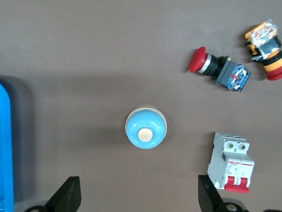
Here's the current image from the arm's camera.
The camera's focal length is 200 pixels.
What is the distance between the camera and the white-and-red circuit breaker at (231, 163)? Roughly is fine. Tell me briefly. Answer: I'd say 263 millimeters.
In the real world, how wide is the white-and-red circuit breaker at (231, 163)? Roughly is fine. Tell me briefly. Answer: That'd be about 66 millimeters.
